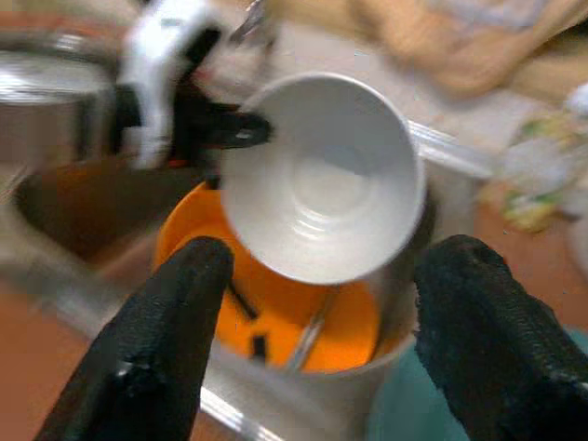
Query: closest to cam between pixel (499, 316) and pixel (284, 136)?
Result: pixel (499, 316)
Query: What depth does the camera see pixel (545, 57) at? (Unit: centimeters)
Result: ~46.9 centimeters
Query: Pixel (442, 35) or pixel (207, 327), which one's closer?
Result: pixel (207, 327)
Query: Out of pixel (381, 13) and pixel (356, 277), which one is the farther away?
Result: pixel (381, 13)
Query: I want to know how far pixel (284, 136) is from pixel (356, 277). (Unit: centimeters)
Result: ~14.3 centimeters
Query: What is the distance between pixel (207, 327) and pixel (381, 13), measured point to point? (Unit: centimeters)
Result: ~54.6 centimeters
Query: Next, the distance between pixel (442, 35) and pixel (545, 57). (Unit: centimeters)
Result: ~13.1 centimeters
